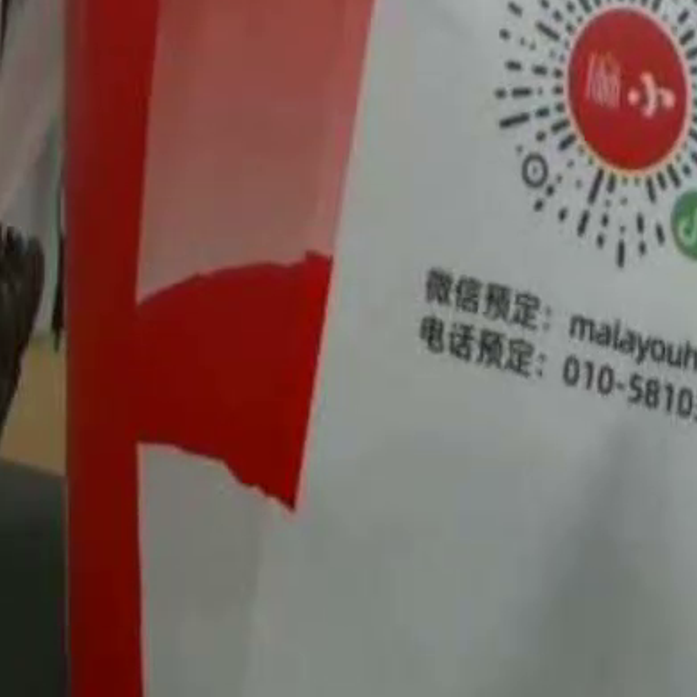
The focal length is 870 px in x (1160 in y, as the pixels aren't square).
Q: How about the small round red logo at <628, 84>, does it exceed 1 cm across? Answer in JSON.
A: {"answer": true}
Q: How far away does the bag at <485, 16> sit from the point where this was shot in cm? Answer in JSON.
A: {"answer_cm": 15.0}
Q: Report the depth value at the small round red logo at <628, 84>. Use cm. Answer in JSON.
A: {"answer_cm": 15.1}
